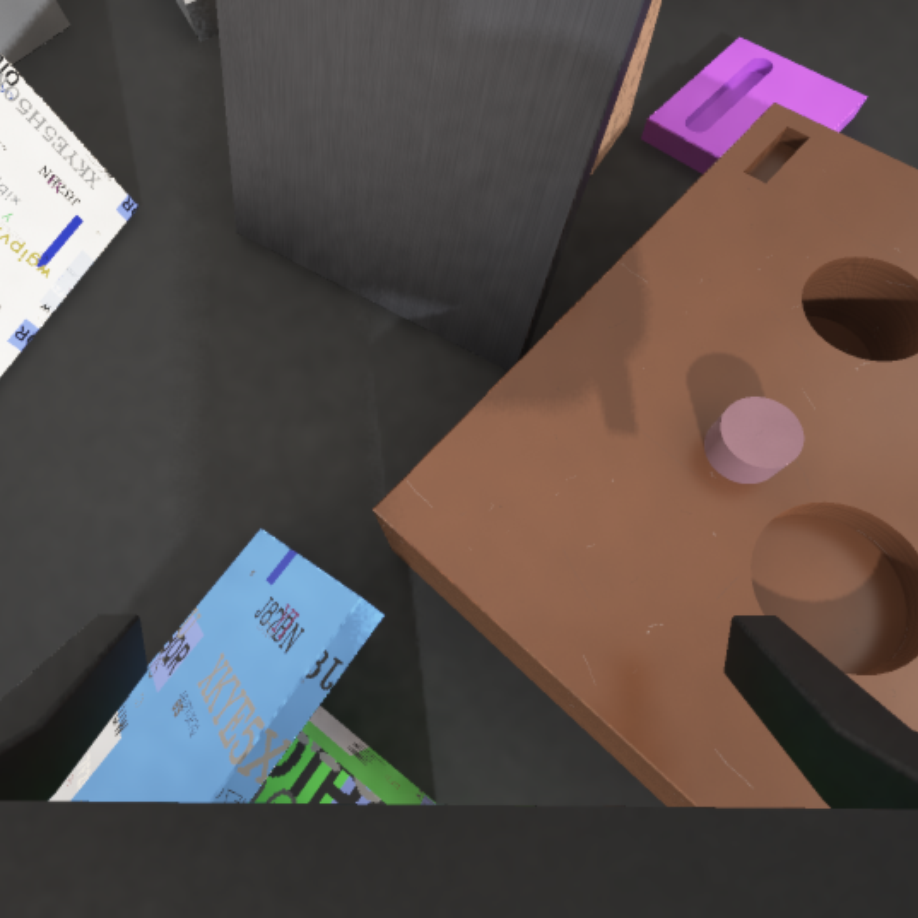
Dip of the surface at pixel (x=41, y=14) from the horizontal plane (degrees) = 90 degrees
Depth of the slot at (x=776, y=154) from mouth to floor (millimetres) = 6 mm
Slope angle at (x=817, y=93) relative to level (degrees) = 0 degrees
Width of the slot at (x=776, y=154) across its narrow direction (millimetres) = 9 mm
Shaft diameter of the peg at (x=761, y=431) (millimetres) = 20 mm
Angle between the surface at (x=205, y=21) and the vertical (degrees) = 0 degrees
